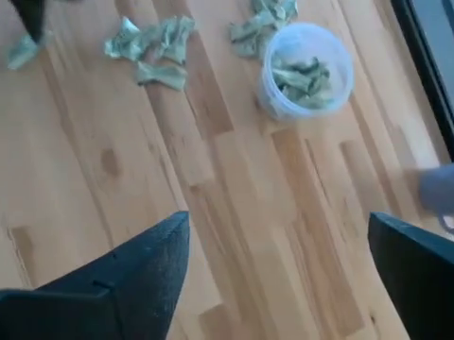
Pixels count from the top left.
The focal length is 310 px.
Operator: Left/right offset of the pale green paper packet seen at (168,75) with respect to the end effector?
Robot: Left: 4.6 in
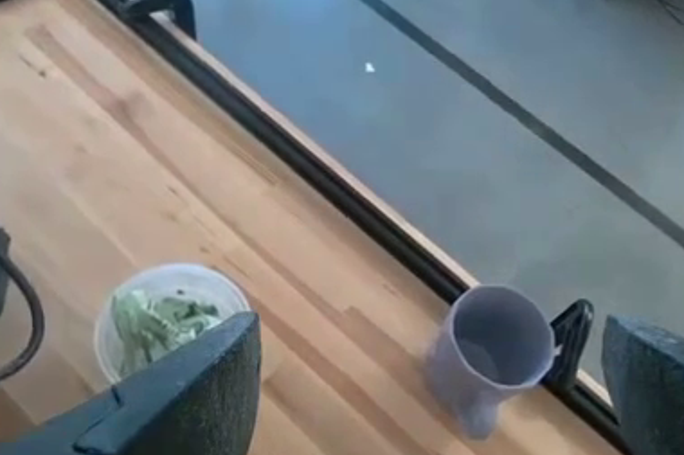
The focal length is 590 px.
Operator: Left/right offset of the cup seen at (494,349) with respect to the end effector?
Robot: Right: 3.2 in
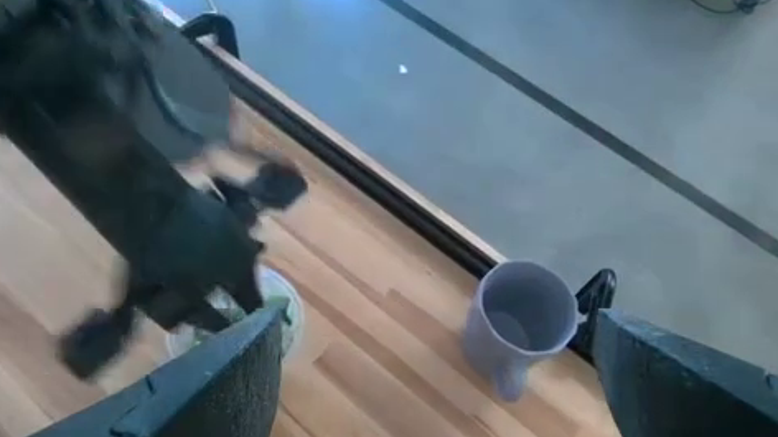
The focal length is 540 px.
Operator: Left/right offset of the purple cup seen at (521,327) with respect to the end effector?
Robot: Right: 4.2 in
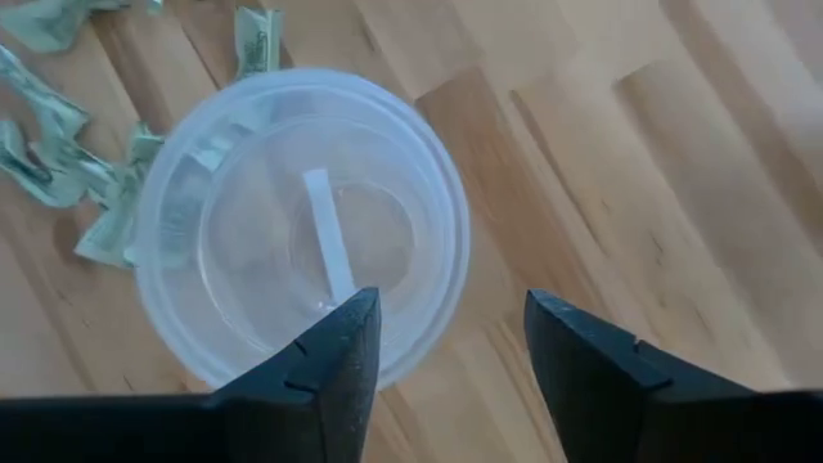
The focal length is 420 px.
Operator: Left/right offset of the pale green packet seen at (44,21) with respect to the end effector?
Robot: Left: 8.6 in
